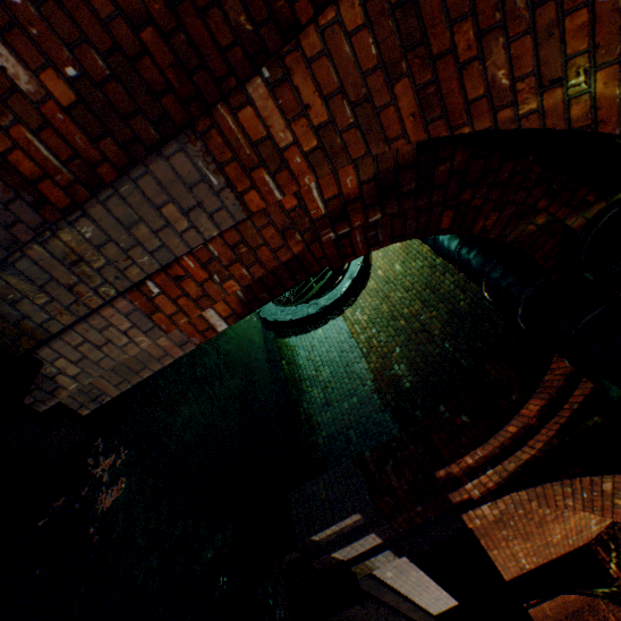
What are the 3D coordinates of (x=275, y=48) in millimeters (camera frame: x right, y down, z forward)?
(-162, -1216, 1670)

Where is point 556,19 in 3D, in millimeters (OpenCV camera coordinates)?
(936, -1106, 1378)

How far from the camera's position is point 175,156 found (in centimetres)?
164

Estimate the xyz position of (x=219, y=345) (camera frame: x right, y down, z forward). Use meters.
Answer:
(-1.77, 0.67, 7.01)

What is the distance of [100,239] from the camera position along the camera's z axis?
5.81ft

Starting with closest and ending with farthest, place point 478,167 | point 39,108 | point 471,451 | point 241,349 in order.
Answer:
1. point 39,108
2. point 478,167
3. point 471,451
4. point 241,349

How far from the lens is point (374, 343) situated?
7.06 meters

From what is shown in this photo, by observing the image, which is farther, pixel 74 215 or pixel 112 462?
pixel 112 462

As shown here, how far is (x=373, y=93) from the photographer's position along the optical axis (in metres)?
1.60

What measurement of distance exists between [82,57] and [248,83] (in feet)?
2.37

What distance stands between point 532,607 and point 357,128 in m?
12.2

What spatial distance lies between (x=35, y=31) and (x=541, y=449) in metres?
5.40

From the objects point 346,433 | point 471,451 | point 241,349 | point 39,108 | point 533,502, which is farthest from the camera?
point 241,349

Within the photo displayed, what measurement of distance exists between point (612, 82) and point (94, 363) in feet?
9.71

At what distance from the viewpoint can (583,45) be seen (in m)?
1.41

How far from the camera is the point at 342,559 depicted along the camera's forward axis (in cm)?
467

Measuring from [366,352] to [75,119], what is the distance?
6.03m

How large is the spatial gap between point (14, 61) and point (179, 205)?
834 millimetres

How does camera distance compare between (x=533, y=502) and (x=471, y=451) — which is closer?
(x=471, y=451)

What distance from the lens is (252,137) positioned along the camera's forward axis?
1.65m

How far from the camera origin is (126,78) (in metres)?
1.60

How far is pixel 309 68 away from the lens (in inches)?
60.0

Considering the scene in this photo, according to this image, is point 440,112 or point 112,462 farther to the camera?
point 112,462
